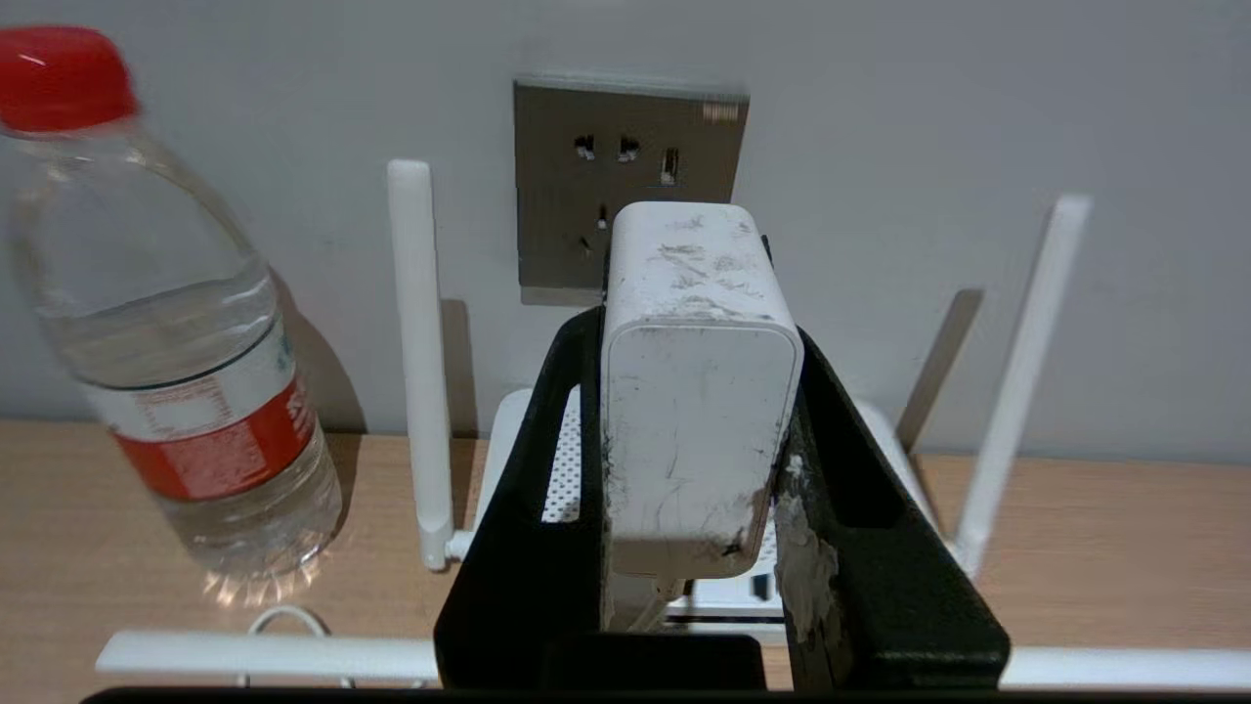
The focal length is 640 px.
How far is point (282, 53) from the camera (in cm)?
22.3
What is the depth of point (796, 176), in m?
0.257
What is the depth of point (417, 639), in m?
0.256
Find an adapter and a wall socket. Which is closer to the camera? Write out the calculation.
Adapter: at (697, 371), depth ≈ 8.9 cm
Wall socket: at (625, 187), depth ≈ 24.8 cm
Depths: 8.9 < 24.8
Answer: adapter
